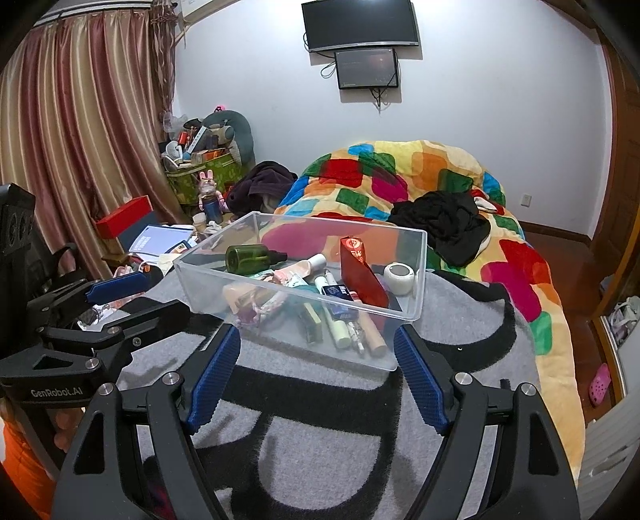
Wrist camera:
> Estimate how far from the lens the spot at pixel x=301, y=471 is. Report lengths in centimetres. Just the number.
12.7
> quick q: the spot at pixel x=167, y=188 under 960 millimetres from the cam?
nope
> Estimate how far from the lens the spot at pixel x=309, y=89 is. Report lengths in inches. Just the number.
56.4
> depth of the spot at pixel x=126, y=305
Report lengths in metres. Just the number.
0.296
